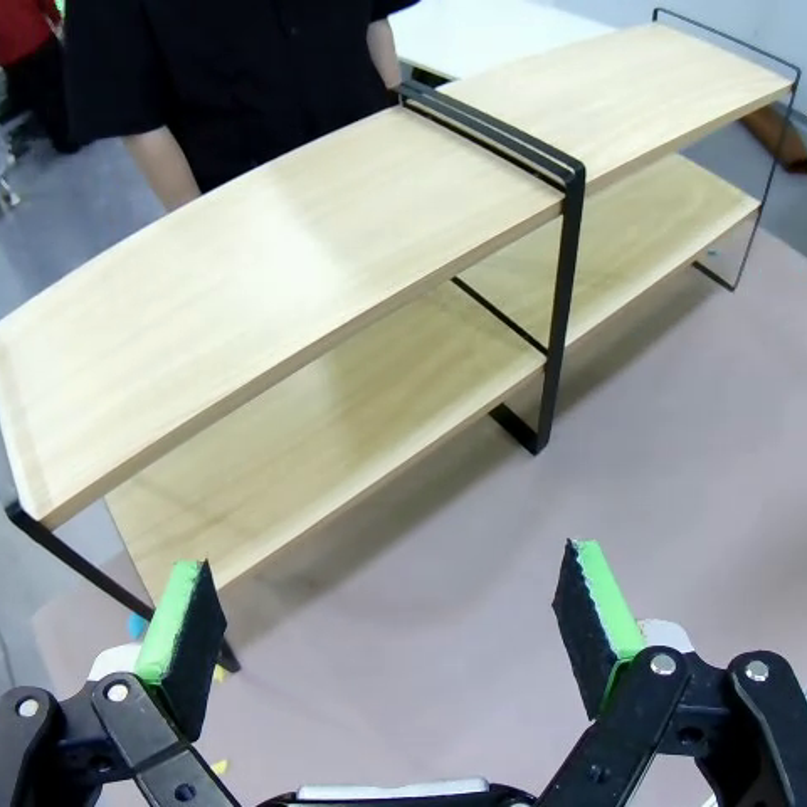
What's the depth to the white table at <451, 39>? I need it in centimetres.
In camera coordinates, the white table at <451, 39> has a depth of 137.0 cm.
